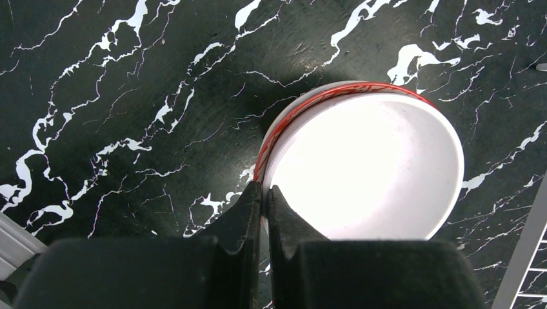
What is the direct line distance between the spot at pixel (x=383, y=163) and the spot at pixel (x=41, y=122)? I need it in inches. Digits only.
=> 10.6
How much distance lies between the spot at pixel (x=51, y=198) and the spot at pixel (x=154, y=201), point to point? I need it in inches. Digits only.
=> 3.7
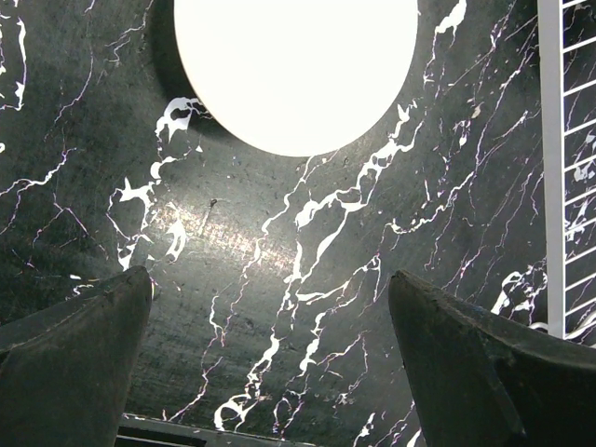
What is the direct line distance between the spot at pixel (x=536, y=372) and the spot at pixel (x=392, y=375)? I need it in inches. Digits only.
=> 12.4
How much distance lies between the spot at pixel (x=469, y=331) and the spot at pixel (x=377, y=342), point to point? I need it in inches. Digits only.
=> 10.3
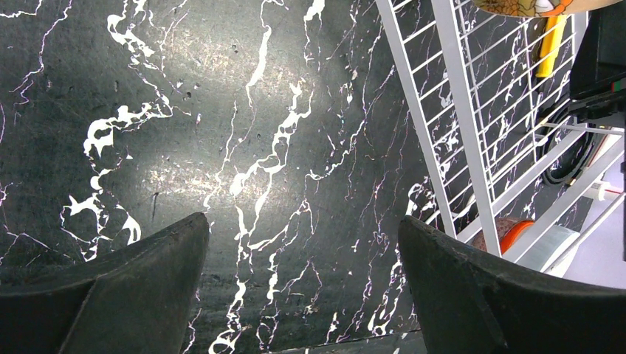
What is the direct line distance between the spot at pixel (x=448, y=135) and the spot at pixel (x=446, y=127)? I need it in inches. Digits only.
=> 0.5
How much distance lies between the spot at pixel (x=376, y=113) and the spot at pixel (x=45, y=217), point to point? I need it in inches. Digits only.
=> 11.2
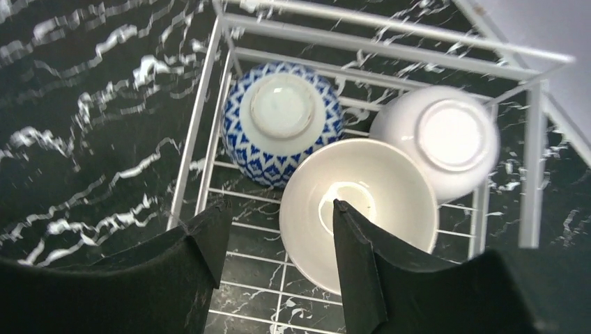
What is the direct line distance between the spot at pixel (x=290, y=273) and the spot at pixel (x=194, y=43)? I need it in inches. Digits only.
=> 10.9
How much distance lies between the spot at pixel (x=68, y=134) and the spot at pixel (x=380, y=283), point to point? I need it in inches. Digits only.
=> 15.0
